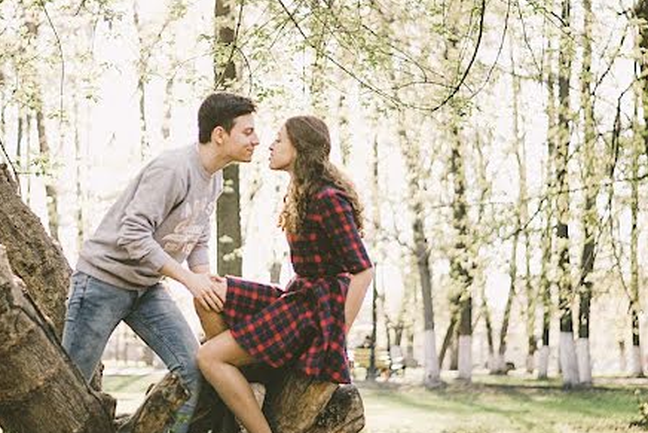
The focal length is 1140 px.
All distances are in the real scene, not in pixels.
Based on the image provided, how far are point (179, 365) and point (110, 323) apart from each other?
14.9 inches

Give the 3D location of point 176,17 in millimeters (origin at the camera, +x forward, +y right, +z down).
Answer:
(14203, -1873, -2526)

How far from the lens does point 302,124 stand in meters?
5.47

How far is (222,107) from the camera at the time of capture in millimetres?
5267

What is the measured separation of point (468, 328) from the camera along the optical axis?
27277 mm

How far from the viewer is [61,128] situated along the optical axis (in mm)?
15235

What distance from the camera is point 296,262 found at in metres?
5.48

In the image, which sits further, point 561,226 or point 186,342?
point 561,226

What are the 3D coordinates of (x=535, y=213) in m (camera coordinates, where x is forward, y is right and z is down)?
(13.17, 2.40, -0.04)

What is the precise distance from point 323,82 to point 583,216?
168 inches

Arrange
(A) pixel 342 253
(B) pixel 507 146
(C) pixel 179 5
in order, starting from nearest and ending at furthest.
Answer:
(A) pixel 342 253
(C) pixel 179 5
(B) pixel 507 146

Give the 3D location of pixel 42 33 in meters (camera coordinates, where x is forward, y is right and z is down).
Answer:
(16.94, -4.29, -2.78)

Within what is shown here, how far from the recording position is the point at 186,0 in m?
13.4

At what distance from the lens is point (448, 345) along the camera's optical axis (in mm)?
39423

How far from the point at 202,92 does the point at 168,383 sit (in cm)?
1074

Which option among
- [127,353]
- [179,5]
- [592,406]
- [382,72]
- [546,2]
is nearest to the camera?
[546,2]

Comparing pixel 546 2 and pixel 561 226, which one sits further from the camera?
pixel 561 226

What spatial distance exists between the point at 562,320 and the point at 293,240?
20.5 metres

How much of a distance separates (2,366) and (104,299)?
0.60 metres

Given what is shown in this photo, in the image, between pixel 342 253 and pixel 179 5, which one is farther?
pixel 179 5

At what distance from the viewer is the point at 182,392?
5.36m

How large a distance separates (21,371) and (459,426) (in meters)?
10.9

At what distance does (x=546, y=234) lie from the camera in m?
13.2
